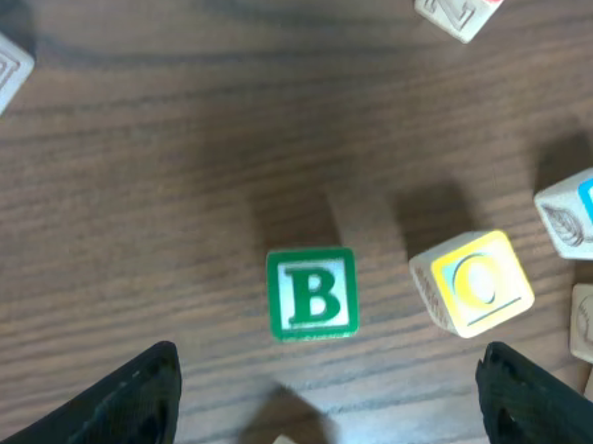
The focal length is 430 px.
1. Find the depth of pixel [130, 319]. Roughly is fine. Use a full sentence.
In this image, the depth of pixel [130, 319] is roughly 7 in.
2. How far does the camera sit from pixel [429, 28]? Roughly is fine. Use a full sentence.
From the viewpoint of this photo, pixel [429, 28] is 7 in away.
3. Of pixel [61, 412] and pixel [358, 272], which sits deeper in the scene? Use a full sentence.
Looking at pixel [61, 412] and pixel [358, 272], the one further back is pixel [358, 272].
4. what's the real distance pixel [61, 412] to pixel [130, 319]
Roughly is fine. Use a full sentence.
In the real scene, pixel [61, 412] and pixel [130, 319] are separated by 4 in, point to point.
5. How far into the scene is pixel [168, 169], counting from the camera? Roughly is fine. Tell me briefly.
Pixel [168, 169] has a depth from the camera of 7 in.
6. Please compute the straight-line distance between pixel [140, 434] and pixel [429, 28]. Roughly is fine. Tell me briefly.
The estimated distance from pixel [429, 28] to pixel [140, 434] is 7 in.
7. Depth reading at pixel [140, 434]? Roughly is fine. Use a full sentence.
The distance between the camera and pixel [140, 434] comes out to 3 in.
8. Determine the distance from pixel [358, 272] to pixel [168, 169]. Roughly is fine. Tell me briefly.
The distance of pixel [358, 272] from pixel [168, 169] is about 3 in.
